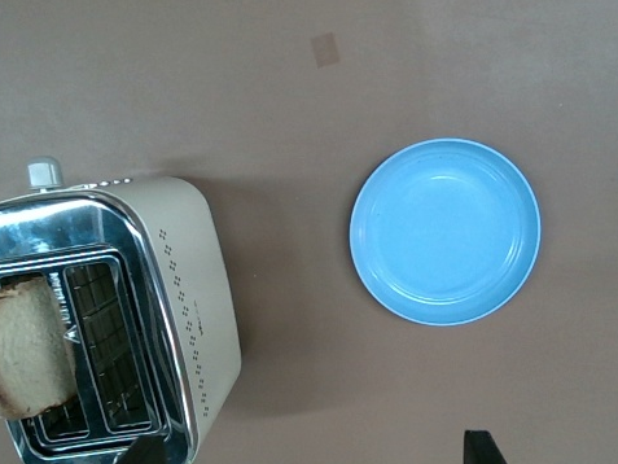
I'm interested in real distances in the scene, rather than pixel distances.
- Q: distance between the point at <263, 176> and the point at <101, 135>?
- 7.0 inches.
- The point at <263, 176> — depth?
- 21.6 inches.
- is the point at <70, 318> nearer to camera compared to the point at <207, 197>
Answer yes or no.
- Yes.
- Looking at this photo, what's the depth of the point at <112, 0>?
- 21.1 inches.
